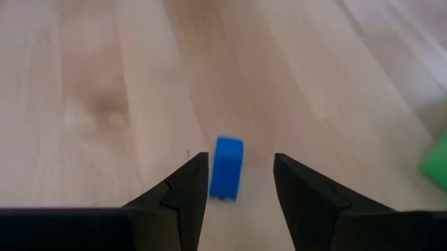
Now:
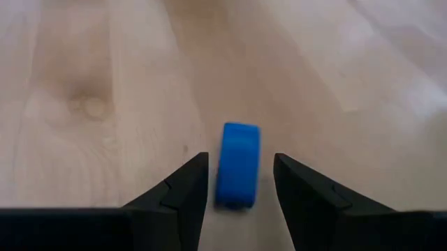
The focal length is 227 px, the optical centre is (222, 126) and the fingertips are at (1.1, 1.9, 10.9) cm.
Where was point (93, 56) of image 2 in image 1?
[110, 71]
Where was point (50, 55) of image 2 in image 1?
[74, 70]
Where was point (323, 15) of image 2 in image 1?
[308, 17]
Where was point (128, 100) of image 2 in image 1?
[141, 112]
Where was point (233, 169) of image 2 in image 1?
[222, 175]
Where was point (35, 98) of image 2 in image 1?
[69, 111]
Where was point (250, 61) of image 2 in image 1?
[241, 69]
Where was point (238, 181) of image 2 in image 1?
[226, 183]
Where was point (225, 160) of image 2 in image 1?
[217, 168]
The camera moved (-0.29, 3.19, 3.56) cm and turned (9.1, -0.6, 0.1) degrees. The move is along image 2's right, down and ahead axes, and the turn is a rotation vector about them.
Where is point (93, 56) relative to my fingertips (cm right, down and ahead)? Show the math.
Same point in image 1: (110, 71)
Lens distortion: small
Corrected for the turn = (110, 71) rotated by (-9.1, 0.6, -0.1) degrees = (116, 108)
Shift in y = 108 - 56 = 52 px
Pixels from centre = 108 - 126 = -18 px
Depth = (focal length * move down - pixels from centre * move ahead) / shift = (227 * 3.19 - (-18) * 3.56) / 52 = (724.13 - (-64.08)) / 52 = 788.21 / 52 = 15.2 cm
Right of the camera = (x - centre x) * depth / focal length = (93 - 222) * 15.2 / 227 = -8.6 cm
Down from the camera = (y - centre y) * depth / focal length = (56 - 126) * 15.2 / 227 = -4.7 cm
Offset = (right, down, depth) - fingertips = (-8.6, -4.7, 15.2) - (1.1, 1.9, 10.9) = (-9.7, -6.6, 4.3) cm
If I closed now, would that point be between the fingertips? no
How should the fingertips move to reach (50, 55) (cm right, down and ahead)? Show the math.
Same point in image 1: (74, 70)
Lens distortion: small
Corrected for the turn = (74, 70) rotated by (-9.1, 0.6, -0.1) degrees = (81, 108)
Shift in y = 108 - 55 = 53 px
Pixels from centre = 108 - 126 = -18 px
Depth = (focal length * move down - pixels from centre * move ahead) / shift = (227 * 3.19 - (-18) * 3.56) / 53 = (724.13 - (-64.08)) / 53 = 788.21 / 53 = 14.9 cm
Right of the camera: about -11.5 cm
Down from the camera: about -4.7 cm
Offset = (right, down, depth) - fingertips = (-11.5, -4.7, 14.9) - (1.1, 1.9, 10.9) = (-12.6, -6.6, 4.0) cm
If I closed now, would that point be between the fingertips? no
